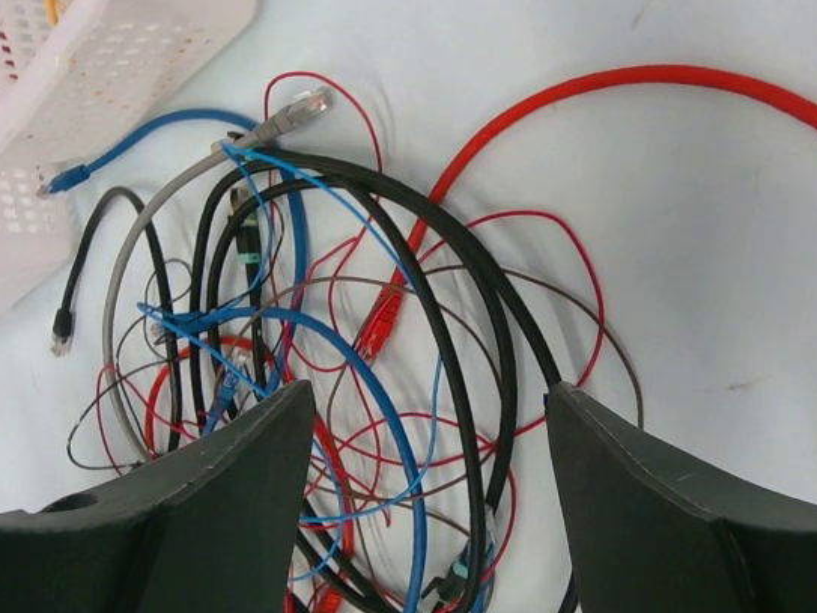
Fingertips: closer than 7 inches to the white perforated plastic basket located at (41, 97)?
no

